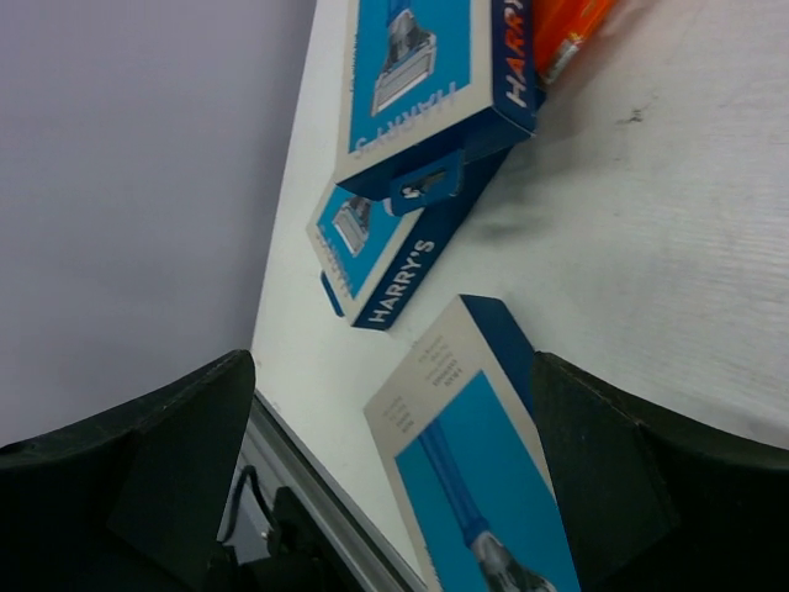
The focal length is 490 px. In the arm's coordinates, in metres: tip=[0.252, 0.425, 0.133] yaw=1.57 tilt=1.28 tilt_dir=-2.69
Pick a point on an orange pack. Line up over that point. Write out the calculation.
Orange pack: at (565, 24)
Spot straight below the gripper: (609, 362)
Error right in the picture ≈ 0.002 m
Error up in the picture ≈ 0.164 m
Picture right, in the arm's axes = (cos(yaw), sin(yaw)) = (cos(1.57), sin(1.57)) = (0.001, 1.000)
Picture up, in the arm's axes = (-sin(yaw), cos(yaw)) = (-1.000, 0.001)
Move = error right × picture right + error up × picture up = 0.002 × (0.001, 1.000) + 0.164 × (-1.000, 0.001) = (-0.164, 0.002) m
New position = tip + move = (0.252, 0.425) + (-0.164, 0.002) = (0.088, 0.427) m
Length of the move = √((-0.164)² + 0.002²) = 0.164 m
Lined up before moving (within 0.02 m)? 0.164 ≥ 0.02, so no
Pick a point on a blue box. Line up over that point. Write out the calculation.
Blue box: at (376, 253)
Spot straight below the gripper: (609, 362)
Error right in the picture ≈ -0.135 m
Error up in the picture ≈ 0.074 m
Picture right, in the arm's axes = (cos(yaw), sin(yaw)) = (cos(1.57), sin(1.57)) = (0.001, 1.000)
Picture up, in the arm's axes = (-sin(yaw), cos(yaw)) = (-1.000, 0.001)
Move = error right × picture right + error up × picture up = -0.135 × (0.001, 1.000) + 0.074 × (-1.000, 0.001) = (-0.074, -0.135) m
New position = tip + move = (0.252, 0.425) + (-0.074, -0.135) = (0.178, 0.290) m
Length of the move = √((-0.074)² + (-0.135)²) = 0.154 m
Lined up before moving (within 0.02 m)? 0.154 ≥ 0.02, so no
